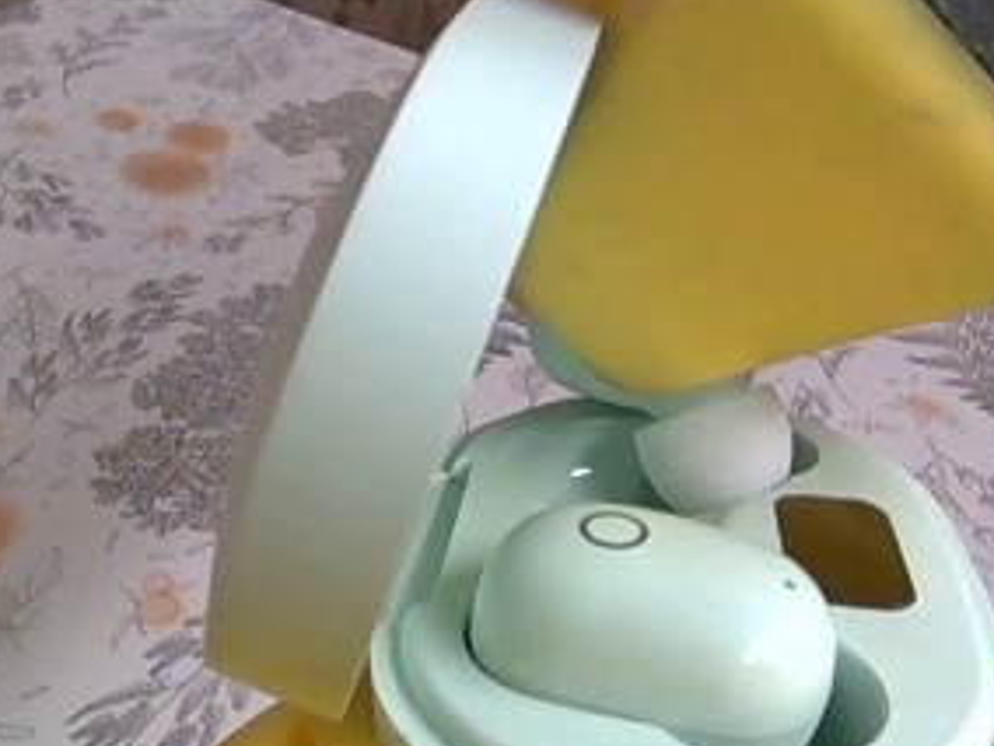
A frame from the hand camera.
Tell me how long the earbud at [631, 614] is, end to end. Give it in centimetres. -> 2.2
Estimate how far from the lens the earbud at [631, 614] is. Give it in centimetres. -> 8.1
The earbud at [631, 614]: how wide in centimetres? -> 1.3
